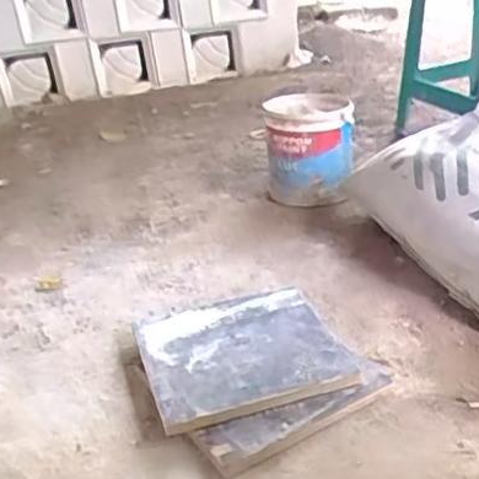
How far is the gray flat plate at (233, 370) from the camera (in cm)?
95.2
